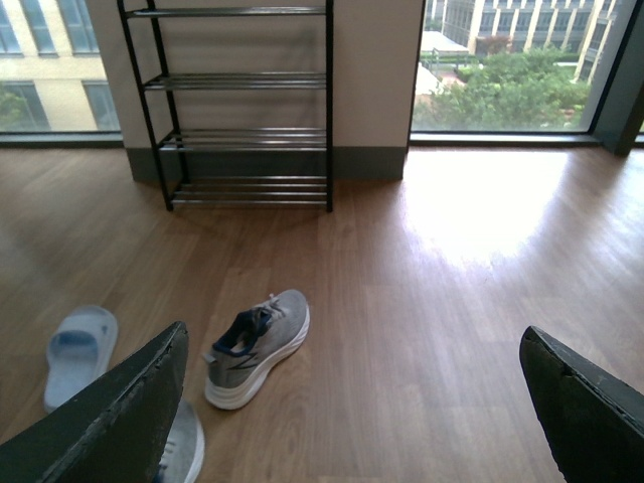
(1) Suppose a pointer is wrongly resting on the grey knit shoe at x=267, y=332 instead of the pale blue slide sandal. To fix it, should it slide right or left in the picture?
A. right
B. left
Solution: B
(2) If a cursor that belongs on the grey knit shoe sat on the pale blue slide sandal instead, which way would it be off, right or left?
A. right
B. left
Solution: B
